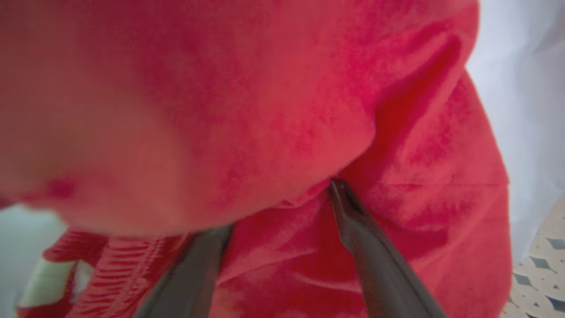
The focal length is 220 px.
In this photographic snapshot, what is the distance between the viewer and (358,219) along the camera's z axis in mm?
80
